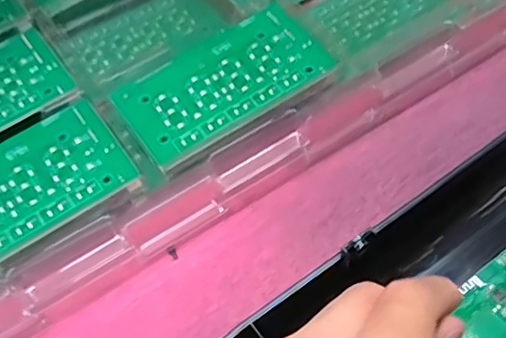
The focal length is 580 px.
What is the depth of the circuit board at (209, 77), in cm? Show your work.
Edges: (134, 135), (308, 32)
Physical size ~ 10.6 cm
Apparent size = sqrt((308 - 134)**2 + (135 - 32)**2) = 202 px
Distance from the camera = focal length * physical size / apparent size = 580 * 10.6 / 202 = 30.4 cm
